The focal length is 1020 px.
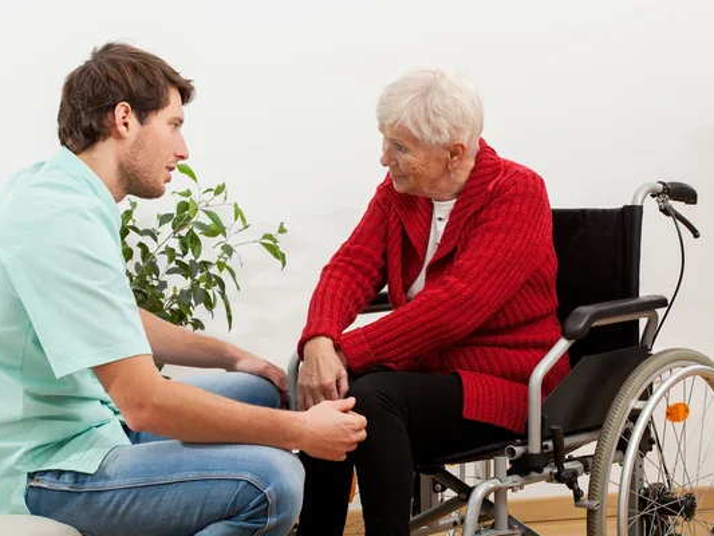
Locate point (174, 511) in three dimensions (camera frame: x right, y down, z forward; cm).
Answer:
(-27, 36, 149)

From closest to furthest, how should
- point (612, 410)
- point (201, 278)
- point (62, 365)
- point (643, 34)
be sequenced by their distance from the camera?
point (62, 365) → point (612, 410) → point (201, 278) → point (643, 34)

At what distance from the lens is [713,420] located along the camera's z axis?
3.16m

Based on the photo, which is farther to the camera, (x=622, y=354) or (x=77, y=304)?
(x=622, y=354)

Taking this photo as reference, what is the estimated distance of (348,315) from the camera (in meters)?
2.15

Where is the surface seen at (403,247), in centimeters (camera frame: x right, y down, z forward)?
(10, -4, 219)

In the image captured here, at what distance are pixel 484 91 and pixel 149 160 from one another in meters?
1.44

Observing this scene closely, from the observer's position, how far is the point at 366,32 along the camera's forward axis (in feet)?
9.27

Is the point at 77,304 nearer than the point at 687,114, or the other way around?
the point at 77,304

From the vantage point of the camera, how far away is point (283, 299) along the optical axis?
2.85m

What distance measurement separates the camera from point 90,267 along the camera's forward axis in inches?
58.1

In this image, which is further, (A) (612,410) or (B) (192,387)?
(A) (612,410)

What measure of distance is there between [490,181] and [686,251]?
1251mm

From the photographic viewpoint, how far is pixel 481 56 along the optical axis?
290cm

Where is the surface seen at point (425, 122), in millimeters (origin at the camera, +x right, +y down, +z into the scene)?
(134, -285, 1996)

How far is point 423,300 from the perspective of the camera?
1.95 metres

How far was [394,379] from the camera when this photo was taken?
1.90 metres

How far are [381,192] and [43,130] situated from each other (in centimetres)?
102

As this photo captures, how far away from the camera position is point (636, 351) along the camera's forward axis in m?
2.09

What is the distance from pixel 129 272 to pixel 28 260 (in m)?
1.00

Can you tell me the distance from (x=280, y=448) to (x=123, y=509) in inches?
10.1

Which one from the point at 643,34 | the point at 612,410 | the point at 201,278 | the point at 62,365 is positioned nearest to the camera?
the point at 62,365

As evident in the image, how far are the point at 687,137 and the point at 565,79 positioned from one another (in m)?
0.42
